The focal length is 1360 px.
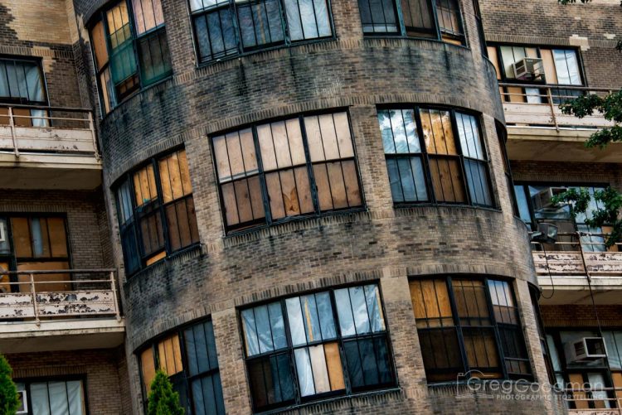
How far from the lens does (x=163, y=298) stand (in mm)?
27547

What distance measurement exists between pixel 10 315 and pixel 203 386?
4.61 meters

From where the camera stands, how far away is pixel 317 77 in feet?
89.6

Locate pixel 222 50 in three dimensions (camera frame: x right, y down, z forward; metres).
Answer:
(-1.81, -3.22, 28.00)

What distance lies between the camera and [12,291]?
98.6 ft

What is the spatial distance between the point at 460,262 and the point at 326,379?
3519mm

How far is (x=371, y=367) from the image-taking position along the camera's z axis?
25594mm

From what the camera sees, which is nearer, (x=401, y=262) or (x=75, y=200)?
(x=401, y=262)

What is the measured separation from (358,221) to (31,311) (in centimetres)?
728

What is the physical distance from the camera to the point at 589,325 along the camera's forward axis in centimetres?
3281

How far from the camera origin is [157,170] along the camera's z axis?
28.1 m

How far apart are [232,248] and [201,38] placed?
4.64 m

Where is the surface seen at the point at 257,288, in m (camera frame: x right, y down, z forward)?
(-1.03, 1.56, 26.23)

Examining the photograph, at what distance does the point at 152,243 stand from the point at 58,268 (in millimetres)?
3395

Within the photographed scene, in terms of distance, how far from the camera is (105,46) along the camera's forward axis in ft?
98.5

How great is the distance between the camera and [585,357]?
31.8 m

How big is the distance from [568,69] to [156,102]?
12202 mm

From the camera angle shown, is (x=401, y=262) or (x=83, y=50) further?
(x=83, y=50)

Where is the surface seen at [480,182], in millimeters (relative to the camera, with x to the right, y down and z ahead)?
(3482, -511, 28000)

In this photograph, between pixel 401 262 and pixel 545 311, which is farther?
pixel 545 311

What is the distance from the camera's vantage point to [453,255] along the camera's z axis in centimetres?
2652
